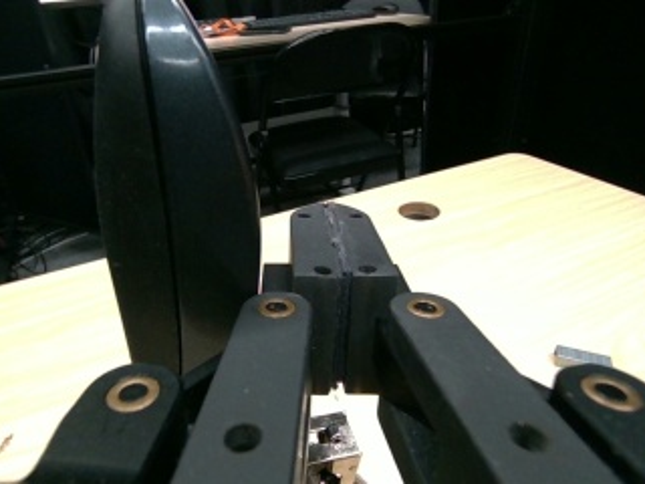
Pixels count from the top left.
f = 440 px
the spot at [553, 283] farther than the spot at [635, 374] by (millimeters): 92
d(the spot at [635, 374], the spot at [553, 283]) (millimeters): 108
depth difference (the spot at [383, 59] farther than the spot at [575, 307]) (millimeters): 804
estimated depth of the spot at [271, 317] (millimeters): 73
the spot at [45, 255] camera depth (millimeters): 1653
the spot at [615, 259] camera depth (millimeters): 442
